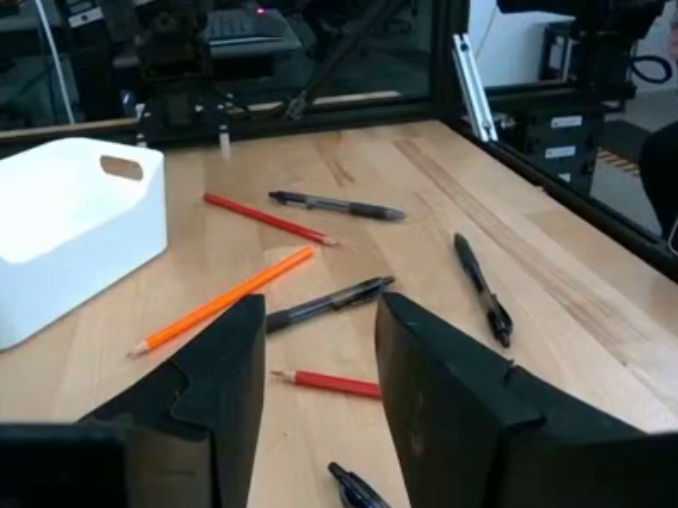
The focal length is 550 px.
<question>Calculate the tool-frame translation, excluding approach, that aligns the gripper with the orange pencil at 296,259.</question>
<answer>Right: 7 millimetres, then down: 120 millimetres</answer>
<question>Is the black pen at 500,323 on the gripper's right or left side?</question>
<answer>Right</answer>
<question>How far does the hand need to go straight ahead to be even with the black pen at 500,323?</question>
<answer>206 millimetres</answer>
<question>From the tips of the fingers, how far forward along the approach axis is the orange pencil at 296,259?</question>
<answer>307 millimetres</answer>
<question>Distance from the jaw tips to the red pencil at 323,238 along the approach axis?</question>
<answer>339 millimetres</answer>
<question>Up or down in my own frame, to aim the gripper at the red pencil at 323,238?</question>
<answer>Down</answer>
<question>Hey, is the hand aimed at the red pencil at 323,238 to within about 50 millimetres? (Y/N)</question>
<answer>N</answer>
